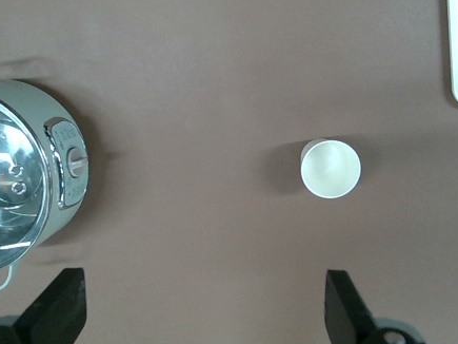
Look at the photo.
the cup at (329,164) observed depth (cm) = 54.0
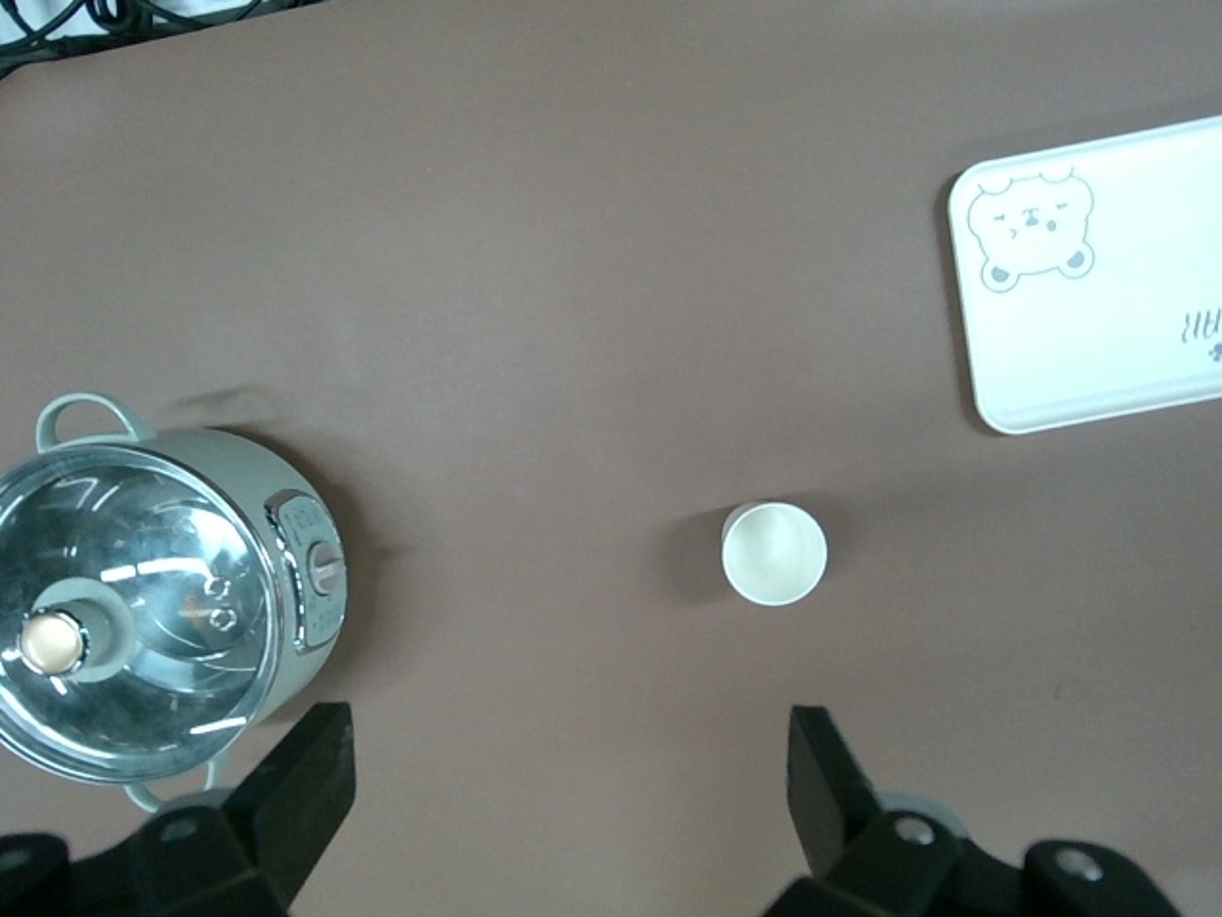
the bear-printed tray at (1089,243) observed depth (cm) = 60.1
